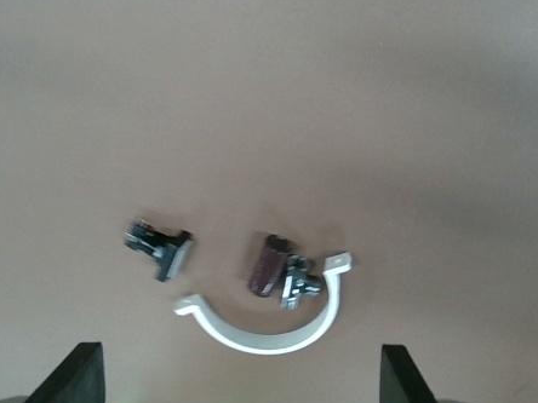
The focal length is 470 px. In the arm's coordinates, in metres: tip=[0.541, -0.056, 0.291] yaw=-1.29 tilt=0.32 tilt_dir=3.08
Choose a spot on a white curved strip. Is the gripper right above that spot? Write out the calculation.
White curved strip: at (239, 339)
Where the gripper would land: (295, 135)
Error right in the picture ~ -0.063 m
Error up in the picture ~ -0.238 m
Picture right, in the arm's axes = (cos(yaw), sin(yaw)) = (cos(-1.29), sin(-1.29)) = (0.277, -0.961)
Picture up, in the arm's axes = (-sin(yaw), cos(yaw)) = (0.961, 0.277)
Move = error right * picture right + error up * picture up = -0.063 * (0.277, -0.961) + (-0.238) * (0.961, 0.277) = (-0.246, -0.005) m
Goal = tip + move = (0.541, -0.056) + (-0.246, -0.005) = (0.295, -0.061) m
Distance to move = sqrt((-0.246)**2 + (-0.005)**2) = 0.246 m
Lined up (within 0.02 m)? 0.246 >= 0.02, so no
